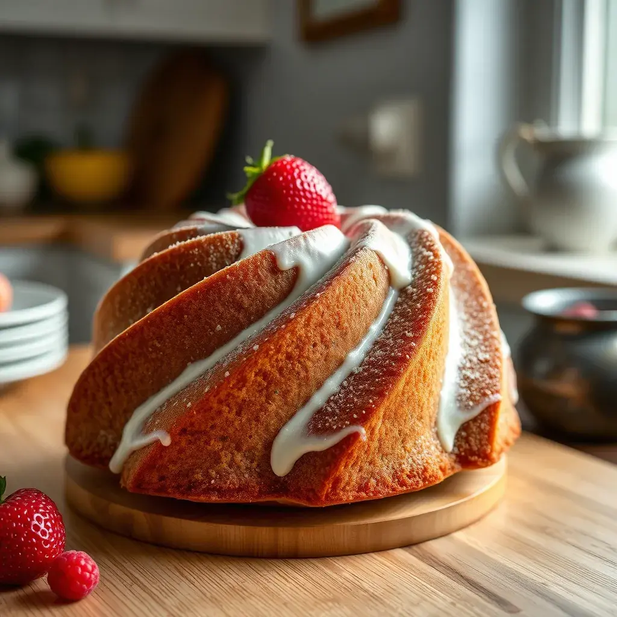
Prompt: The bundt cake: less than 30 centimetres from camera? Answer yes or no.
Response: No.

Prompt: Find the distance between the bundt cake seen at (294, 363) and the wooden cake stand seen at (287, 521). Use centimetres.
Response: I'd say 7.6 centimetres.

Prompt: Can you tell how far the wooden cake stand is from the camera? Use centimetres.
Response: I'd say 63.7 centimetres.

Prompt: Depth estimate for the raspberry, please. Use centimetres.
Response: Somewhere near 58.4 centimetres.

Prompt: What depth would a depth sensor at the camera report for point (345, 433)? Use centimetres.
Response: Its depth is about 62.1 centimetres.

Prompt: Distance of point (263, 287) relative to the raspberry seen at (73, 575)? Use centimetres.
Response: ~16.4 centimetres

